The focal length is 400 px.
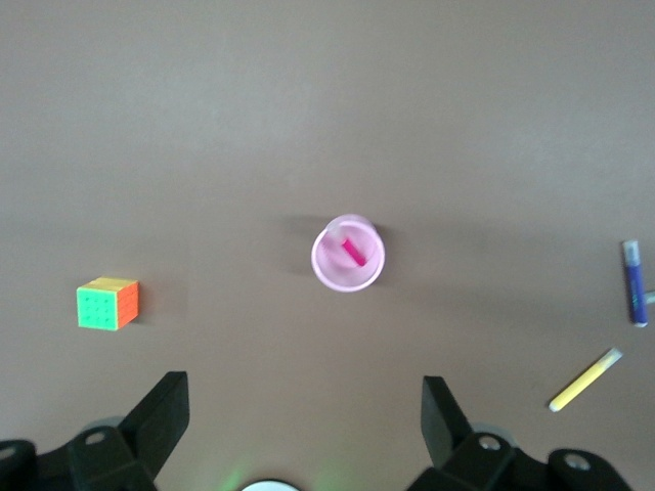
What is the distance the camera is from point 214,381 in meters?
0.651

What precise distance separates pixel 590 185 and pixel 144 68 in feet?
2.126

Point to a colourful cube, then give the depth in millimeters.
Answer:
(107, 303), 572 millimeters

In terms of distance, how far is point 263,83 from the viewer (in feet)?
1.807

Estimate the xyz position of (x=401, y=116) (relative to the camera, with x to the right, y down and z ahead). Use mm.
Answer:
(99, -185, 548)

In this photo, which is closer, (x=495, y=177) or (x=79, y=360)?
(x=495, y=177)

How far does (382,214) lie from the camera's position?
1.895ft

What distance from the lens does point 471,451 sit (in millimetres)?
103

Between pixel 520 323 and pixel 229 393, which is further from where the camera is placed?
pixel 229 393

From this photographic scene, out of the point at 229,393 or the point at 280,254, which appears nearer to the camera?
the point at 280,254

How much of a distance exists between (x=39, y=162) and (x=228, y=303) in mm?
356

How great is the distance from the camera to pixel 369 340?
0.618m

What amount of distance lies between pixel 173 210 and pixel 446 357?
0.476 m

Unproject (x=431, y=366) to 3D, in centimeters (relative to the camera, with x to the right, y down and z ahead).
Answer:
(15.8, 18.3, 62.1)

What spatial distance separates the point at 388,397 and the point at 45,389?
0.583 meters

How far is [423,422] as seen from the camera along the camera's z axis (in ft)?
0.491

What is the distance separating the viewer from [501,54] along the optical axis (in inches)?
20.59

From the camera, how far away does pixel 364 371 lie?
630 millimetres
